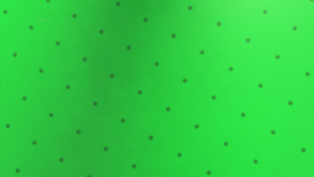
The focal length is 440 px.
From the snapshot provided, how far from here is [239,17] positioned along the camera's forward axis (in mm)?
205

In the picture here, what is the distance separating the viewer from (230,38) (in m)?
0.204

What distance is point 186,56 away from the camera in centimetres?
20.5

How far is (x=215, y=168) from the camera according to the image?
0.199 m

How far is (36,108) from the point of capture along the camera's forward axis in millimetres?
207
